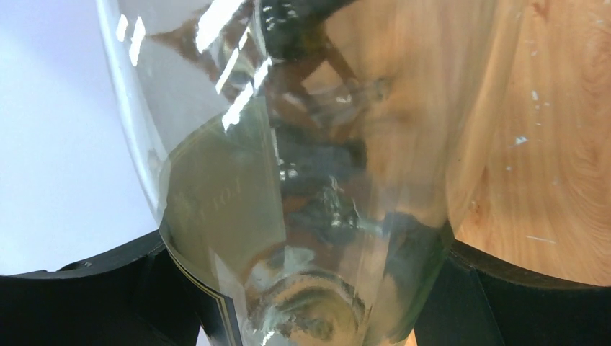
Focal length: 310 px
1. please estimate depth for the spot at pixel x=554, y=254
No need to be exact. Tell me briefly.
Maybe 28 centimeters.
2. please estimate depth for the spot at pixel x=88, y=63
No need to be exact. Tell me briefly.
Maybe 52 centimeters.
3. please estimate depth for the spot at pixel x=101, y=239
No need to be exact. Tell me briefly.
Maybe 53 centimeters.
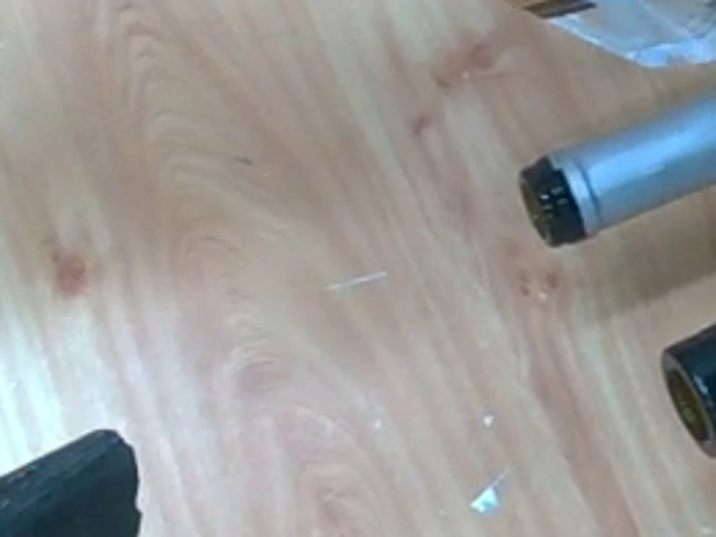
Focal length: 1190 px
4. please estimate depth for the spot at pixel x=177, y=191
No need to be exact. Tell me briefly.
Maybe 46 centimeters.
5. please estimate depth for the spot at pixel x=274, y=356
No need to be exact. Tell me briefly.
Maybe 44 centimeters.
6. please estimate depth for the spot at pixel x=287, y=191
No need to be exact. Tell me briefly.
Maybe 45 centimeters.
